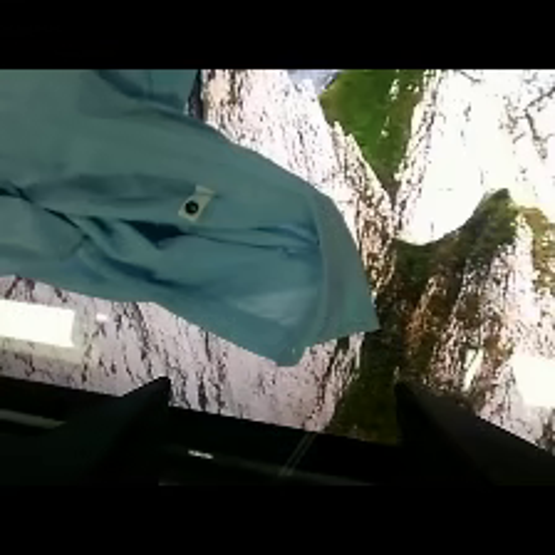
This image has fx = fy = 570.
The spot at pixel (219, 90) is at a depth of 42.1 centimetres.
The camera's distance to the spot at pixel (50, 310) is greater than its distance to the spot at pixel (367, 263) by 10.6 centimetres.
Out of the spot at pixel (249, 365) and the spot at pixel (360, 221), closest to the camera is the spot at pixel (360, 221).
From the viewpoint of this photo, the spot at pixel (249, 182) is 41.4 centimetres away.
The spot at pixel (360, 221) and the spot at pixel (219, 90) sit about 14.3 centimetres from each other.
The actual distance between the spot at pixel (50, 310) and the spot at pixel (249, 182) is close to 23.7 centimetres.
